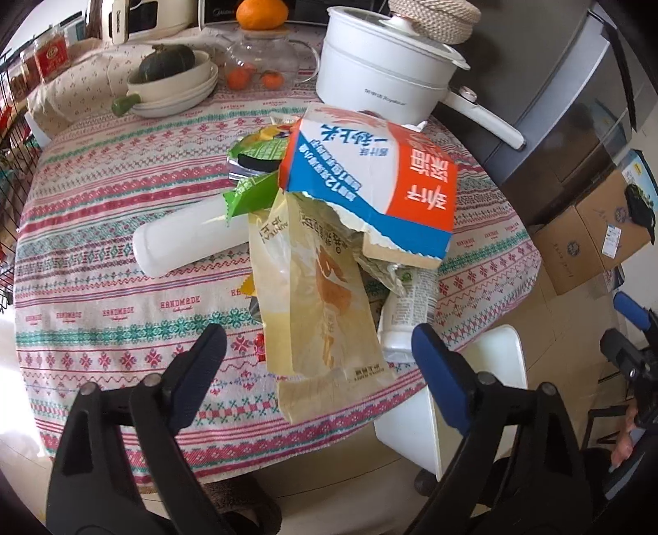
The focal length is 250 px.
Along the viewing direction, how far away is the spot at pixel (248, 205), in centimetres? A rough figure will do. About 16 centimetres
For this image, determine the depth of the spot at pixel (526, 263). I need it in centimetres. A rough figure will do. About 31 centimetres
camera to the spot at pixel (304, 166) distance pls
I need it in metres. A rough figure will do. About 0.15 metres
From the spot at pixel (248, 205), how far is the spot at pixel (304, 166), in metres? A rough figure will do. About 0.04 metres
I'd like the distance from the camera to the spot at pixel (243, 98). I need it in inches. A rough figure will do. About 14 inches
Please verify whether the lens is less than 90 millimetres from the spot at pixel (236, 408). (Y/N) N
